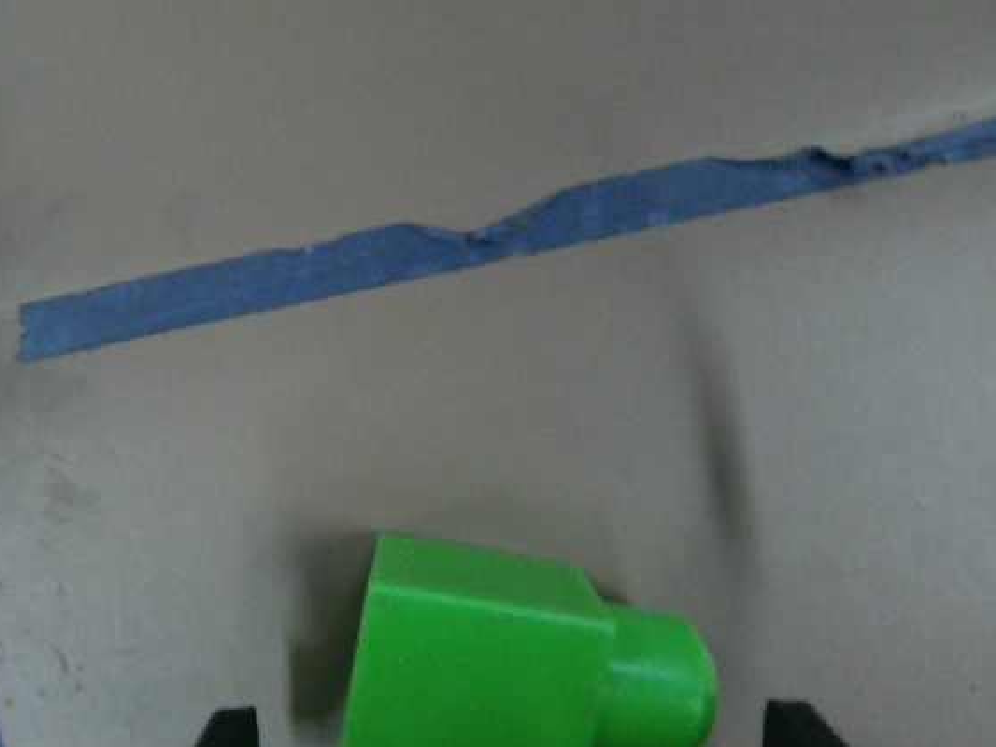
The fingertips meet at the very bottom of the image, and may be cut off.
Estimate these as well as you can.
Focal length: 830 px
Fingertips: closer than 2.1cm to the green block seen at <496, 712>? Write 1 for yes and 0 for no.
0
